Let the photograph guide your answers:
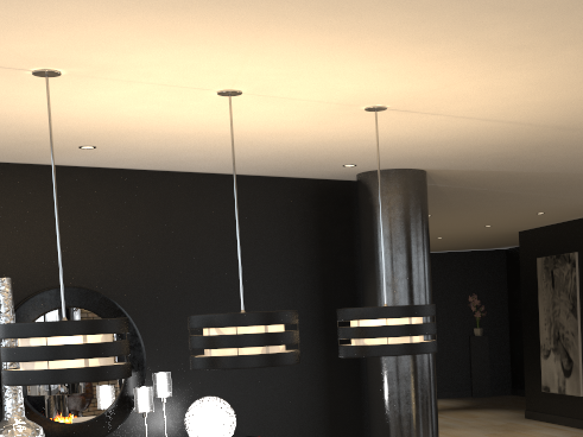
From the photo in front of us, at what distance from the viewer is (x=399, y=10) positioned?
3961mm

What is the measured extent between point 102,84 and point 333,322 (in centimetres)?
388

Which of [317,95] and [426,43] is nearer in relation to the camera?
[426,43]

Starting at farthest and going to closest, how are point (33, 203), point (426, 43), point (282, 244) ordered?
point (282, 244), point (33, 203), point (426, 43)

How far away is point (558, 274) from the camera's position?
45.4ft

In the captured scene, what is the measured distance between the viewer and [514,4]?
155 inches

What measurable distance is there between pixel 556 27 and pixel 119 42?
5.62 feet

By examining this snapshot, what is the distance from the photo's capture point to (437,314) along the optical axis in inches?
763

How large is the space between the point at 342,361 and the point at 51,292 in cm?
247

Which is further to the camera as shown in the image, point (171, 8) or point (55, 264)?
point (55, 264)

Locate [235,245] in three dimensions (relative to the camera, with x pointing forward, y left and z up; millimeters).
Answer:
(7987, 414, -206)

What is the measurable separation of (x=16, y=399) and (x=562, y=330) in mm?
8963

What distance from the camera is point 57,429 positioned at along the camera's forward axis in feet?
23.0

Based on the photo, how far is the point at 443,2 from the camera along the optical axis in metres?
3.89

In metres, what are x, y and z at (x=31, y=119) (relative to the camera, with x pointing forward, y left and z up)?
(5.74, 1.34, 0.49)

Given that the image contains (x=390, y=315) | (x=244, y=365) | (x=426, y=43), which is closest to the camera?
(x=426, y=43)

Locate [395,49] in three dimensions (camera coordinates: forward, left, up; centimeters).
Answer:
(452, -44, 70)

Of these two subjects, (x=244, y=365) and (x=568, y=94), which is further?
(x=568, y=94)

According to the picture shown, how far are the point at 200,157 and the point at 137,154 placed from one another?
429mm

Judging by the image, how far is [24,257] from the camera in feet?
23.2

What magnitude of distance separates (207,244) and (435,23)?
4002 mm

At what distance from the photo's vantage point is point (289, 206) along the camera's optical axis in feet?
27.2

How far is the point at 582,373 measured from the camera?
13216mm
